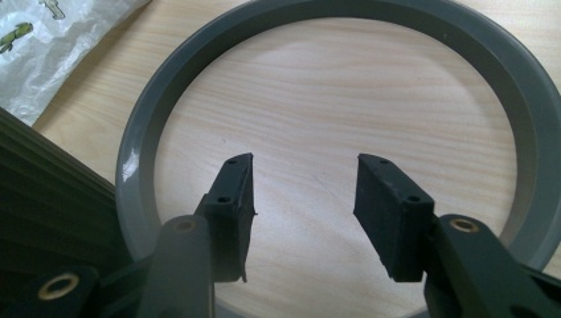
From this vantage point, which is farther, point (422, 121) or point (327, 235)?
point (422, 121)

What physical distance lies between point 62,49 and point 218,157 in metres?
0.195

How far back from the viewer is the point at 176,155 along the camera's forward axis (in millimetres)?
200

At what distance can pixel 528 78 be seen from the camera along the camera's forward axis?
15.6 cm

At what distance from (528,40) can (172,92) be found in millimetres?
250

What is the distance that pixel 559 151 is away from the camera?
0.134 meters

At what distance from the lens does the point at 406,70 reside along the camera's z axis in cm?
19.6

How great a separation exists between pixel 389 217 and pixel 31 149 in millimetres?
151

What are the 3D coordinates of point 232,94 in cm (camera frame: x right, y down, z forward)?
(-3.6, -4.8, 21.7)

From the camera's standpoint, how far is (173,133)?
21.1cm

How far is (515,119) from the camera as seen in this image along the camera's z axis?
0.521 feet

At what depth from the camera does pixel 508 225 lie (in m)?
0.136

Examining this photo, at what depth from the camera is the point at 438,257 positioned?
0.066 meters

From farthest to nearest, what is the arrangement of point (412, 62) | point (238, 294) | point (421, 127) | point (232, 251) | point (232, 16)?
point (232, 16), point (412, 62), point (421, 127), point (238, 294), point (232, 251)

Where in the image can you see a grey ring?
(142,133)

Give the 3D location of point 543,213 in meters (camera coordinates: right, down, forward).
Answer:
(0.116, 0.025, 0.126)

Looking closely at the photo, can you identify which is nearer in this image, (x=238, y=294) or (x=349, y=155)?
(x=238, y=294)
